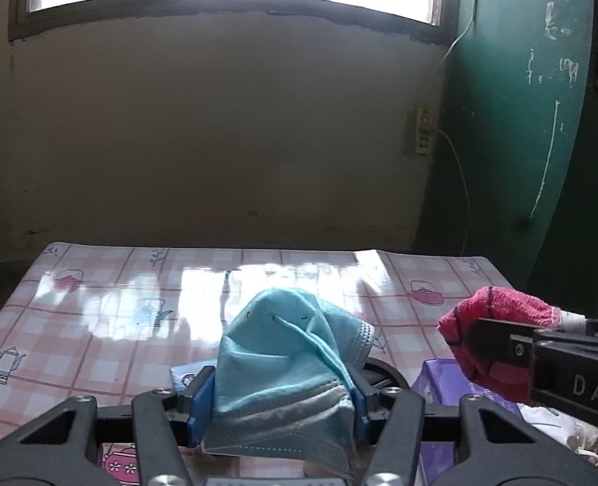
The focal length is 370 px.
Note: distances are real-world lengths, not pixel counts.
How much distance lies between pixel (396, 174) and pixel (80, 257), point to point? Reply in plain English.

Roughly 40 inches in a straight line.

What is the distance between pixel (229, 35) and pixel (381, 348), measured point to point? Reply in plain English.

~36 inches

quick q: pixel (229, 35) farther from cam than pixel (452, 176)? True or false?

false

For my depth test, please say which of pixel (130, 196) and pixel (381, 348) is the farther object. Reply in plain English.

The farther one is pixel (130, 196).

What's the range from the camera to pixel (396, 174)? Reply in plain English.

Approximately 49 inches.

